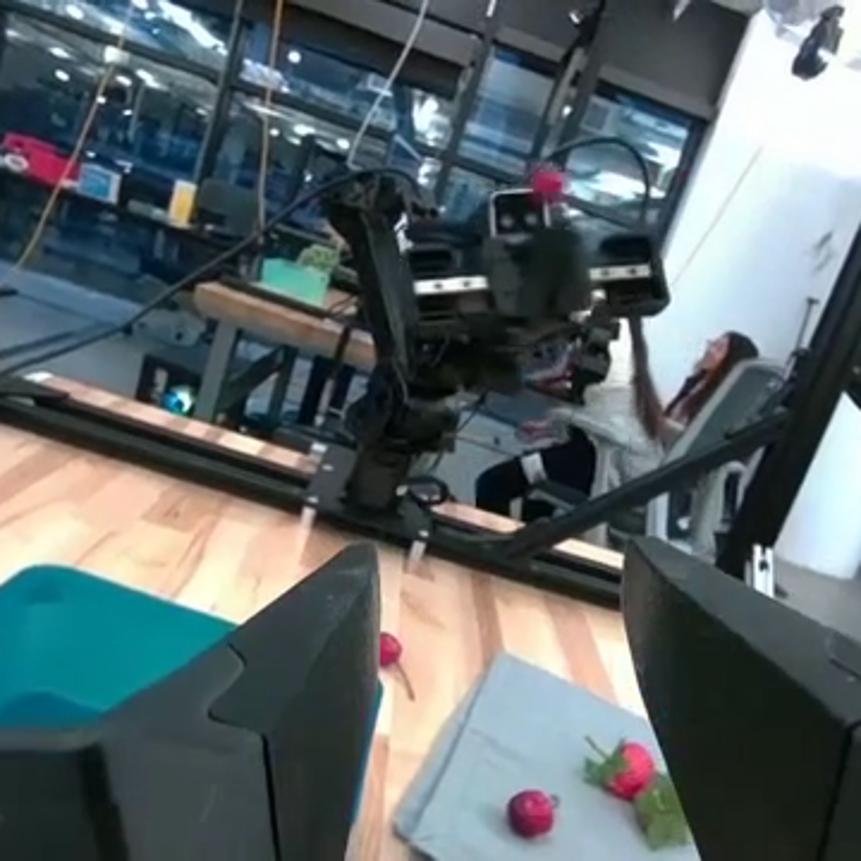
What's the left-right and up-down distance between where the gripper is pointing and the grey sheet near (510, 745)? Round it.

4 cm to the right and 29 cm down.

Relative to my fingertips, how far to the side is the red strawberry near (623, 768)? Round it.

Probably 11 cm to the right.

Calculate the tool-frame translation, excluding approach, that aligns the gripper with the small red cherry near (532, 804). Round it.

The gripper should go 4 cm to the right and 26 cm down.

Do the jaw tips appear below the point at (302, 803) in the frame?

No.

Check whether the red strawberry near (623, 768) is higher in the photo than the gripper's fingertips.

No.

